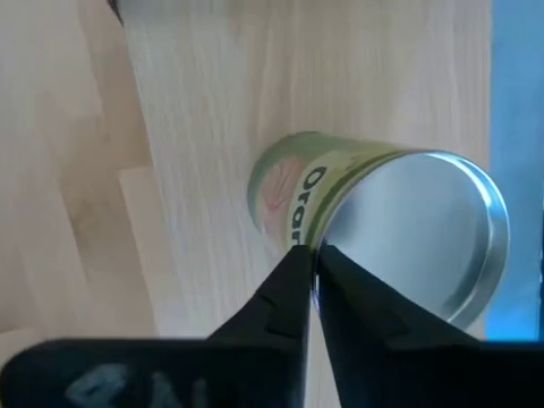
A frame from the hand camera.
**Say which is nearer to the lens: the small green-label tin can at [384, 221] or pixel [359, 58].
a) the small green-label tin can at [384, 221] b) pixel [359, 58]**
a

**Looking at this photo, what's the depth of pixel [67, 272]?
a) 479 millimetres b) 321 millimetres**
b

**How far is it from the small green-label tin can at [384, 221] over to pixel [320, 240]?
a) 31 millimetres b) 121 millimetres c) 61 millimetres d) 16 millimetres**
a

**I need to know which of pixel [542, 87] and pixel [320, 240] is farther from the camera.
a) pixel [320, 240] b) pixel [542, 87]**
b

